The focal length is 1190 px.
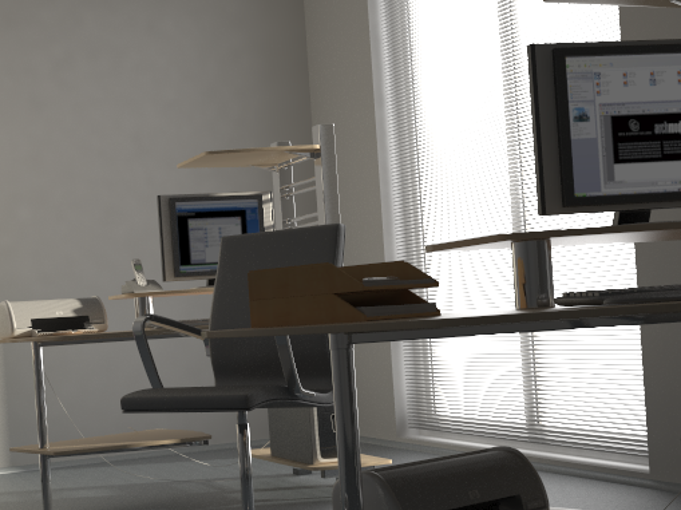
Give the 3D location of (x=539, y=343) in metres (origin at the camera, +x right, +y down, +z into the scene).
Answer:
(0.91, 0.41, 5.56)

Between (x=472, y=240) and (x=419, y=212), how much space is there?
148 inches

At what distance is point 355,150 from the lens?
6740 mm

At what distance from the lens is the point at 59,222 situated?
6504 mm

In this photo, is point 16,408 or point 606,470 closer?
point 606,470

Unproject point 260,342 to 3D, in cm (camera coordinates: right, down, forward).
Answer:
(-27, 29, 396)

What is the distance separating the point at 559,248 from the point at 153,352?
8.13 feet

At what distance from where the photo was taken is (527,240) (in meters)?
2.46

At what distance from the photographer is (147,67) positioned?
6801 millimetres

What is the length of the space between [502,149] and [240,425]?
232 cm

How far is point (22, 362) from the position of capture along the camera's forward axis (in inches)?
250

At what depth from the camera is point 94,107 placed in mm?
6642

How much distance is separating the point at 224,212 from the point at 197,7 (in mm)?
2183

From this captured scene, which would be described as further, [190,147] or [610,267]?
[190,147]

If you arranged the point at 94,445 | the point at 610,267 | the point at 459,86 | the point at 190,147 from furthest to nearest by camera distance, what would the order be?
the point at 190,147 → the point at 459,86 → the point at 610,267 → the point at 94,445

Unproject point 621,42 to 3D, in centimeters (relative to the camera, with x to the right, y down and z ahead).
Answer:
(62, -47, 271)

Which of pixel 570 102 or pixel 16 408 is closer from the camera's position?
pixel 570 102

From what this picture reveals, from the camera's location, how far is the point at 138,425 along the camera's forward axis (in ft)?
21.7

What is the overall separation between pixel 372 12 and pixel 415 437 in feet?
7.56

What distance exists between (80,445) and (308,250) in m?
1.44

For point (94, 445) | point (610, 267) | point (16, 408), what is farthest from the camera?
point (16, 408)

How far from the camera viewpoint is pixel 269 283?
236 cm

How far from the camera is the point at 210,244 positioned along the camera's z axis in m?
5.17
